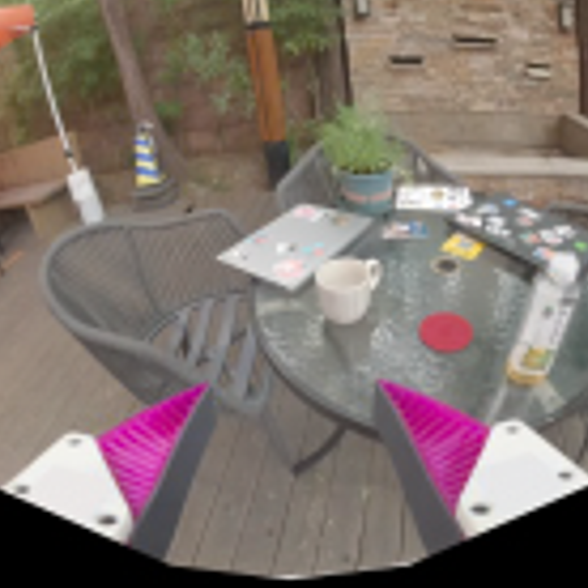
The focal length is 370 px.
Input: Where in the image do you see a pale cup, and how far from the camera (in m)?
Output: (351, 291), 0.6 m
